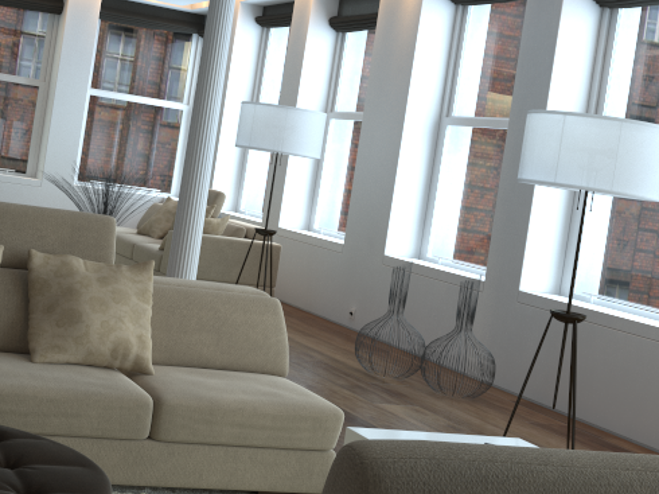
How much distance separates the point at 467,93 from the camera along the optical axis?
9.61m

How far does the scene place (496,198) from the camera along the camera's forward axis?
907 centimetres

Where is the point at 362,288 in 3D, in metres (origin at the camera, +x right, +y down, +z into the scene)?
(0.26, 0.34, 10.01)

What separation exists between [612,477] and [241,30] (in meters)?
11.9

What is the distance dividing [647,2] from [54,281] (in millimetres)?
4754

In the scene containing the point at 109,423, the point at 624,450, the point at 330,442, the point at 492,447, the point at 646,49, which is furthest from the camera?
the point at 646,49

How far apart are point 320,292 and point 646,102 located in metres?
3.74

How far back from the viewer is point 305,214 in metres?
11.7

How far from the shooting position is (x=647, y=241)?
7652 mm

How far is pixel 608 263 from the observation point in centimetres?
795

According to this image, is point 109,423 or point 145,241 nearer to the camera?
point 109,423

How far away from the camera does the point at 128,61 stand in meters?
14.5

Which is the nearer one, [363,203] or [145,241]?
[363,203]

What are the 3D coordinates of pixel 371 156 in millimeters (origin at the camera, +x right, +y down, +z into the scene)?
(350, -759, 10090)

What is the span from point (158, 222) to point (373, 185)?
2453 mm

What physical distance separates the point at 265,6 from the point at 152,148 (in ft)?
8.65

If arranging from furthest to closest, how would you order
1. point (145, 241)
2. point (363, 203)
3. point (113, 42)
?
point (113, 42) → point (145, 241) → point (363, 203)

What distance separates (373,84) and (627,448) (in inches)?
170

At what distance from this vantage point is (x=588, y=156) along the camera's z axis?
5938 millimetres

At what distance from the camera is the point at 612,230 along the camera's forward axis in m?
7.94

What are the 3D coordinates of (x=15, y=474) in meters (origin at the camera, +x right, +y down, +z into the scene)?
(-0.82, 0.60, 3.11)

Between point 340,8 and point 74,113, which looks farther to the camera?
point 74,113

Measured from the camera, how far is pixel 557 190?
8.22 metres
